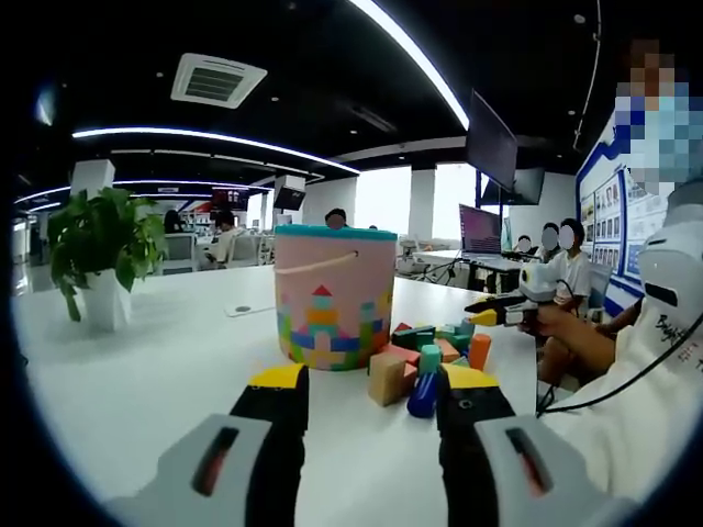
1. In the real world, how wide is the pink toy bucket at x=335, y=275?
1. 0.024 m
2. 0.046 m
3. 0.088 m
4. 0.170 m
4. 0.170 m
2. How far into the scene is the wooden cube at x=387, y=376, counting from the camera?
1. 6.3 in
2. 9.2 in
2. 9.2 in
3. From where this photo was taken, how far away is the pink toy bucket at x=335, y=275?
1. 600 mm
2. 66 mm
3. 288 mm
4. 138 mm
3. 288 mm
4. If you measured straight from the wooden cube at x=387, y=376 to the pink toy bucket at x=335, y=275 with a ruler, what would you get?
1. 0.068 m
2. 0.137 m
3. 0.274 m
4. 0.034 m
2. 0.137 m
